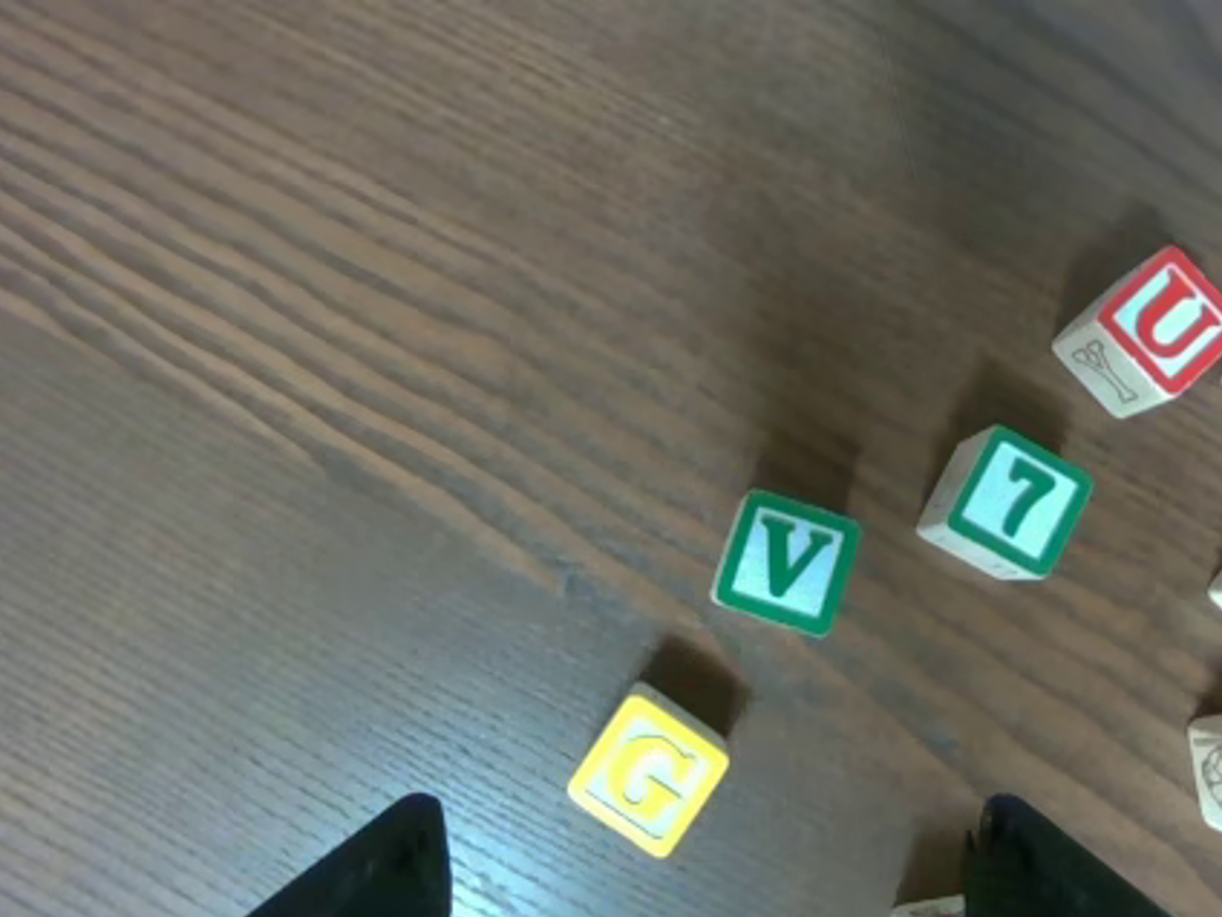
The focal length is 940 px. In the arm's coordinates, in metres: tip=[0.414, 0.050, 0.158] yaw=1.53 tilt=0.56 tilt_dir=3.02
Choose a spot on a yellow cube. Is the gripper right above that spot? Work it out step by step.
Yellow cube: pixel (652, 768)
Spot straight below the gripper: (667, 712)
Gap right in the picture ≈ -0.003 m
Gap up in the picture ≈ -0.013 m
Picture right, in the arm's axes = (cos(yaw), sin(yaw)) = (cos(1.53), sin(1.53)) = (0.041, 0.999)
Picture up, in the arm's axes = (-sin(yaw), cos(yaw)) = (-0.999, 0.041)
Move = gap right × picture right + gap up × picture up = -0.003 × (0.041, 0.999) + (-0.013) × (-0.999, 0.041) = (0.013, -0.004) m
Goal = tip + move = (0.414, 0.050) + (0.013, -0.004) = (0.427, 0.046) m
Distance to move = √(0.013² + (-0.004)²) = 0.014 m
Lined up (within 0.02 m)? 0.014 < 0.02, so yes
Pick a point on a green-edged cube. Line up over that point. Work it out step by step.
Green-edged cube: pixel (1013, 494)
Spot straight below the gripper: (667, 712)
Gap right in the picture ≈ 0.086 m
Gap up in the picture ≈ 0.055 m
Picture right, in the arm's axes = (cos(yaw), sin(yaw)) = (cos(1.53), sin(1.53)) = (0.041, 0.999)
Picture up, in the arm's axes = (-sin(yaw), cos(yaw)) = (-0.999, 0.041)
Move = gap right × picture right + gap up × picture up = 0.086 × (0.041, 0.999) + 0.055 × (-0.999, 0.041) = (-0.051, 0.088) m
Goal = tip + move = (0.414, 0.050) + (-0.051, 0.088) = (0.363, 0.138) m
Distance to move = √((-0.051)² + 0.088²) = 0.102 m
Lined up to begin with (within 0.02 m)? 0.102 ≥ 0.02, so no
